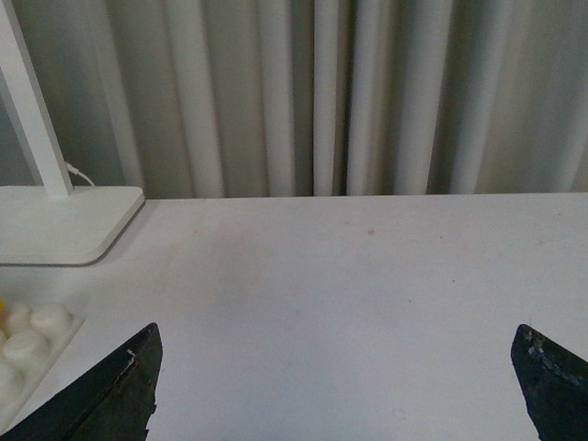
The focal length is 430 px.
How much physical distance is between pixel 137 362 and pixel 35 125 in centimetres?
50.5

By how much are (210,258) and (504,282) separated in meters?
0.289

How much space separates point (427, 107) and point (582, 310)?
0.285 m

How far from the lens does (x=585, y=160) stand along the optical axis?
21.96 inches

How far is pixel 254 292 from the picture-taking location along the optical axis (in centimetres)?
39.2

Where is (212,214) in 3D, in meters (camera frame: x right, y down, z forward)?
(-0.102, -0.008, 0.538)

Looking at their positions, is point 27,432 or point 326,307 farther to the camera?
point 326,307

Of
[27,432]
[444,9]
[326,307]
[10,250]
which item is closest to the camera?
[27,432]

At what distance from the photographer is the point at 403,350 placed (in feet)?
1.058

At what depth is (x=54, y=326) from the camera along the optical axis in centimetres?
32.8

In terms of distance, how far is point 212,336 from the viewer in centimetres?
34.0

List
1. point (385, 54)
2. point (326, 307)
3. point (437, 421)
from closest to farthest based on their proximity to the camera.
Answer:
point (437, 421) → point (326, 307) → point (385, 54)

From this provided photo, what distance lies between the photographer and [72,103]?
1.917 feet

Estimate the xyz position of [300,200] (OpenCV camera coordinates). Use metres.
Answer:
(0.009, -0.027, 0.570)

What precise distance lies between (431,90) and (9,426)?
517 millimetres

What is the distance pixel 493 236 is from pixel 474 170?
12.0 centimetres

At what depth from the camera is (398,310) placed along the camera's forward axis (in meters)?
0.364

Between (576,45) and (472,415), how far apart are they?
0.459 meters

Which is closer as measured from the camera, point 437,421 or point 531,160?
point 437,421

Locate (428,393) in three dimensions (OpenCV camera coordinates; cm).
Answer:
(9.2, 11.8, 28.5)

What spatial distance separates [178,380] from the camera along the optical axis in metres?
0.299

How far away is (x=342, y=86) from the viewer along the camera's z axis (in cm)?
54.3

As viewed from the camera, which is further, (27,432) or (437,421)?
(437,421)
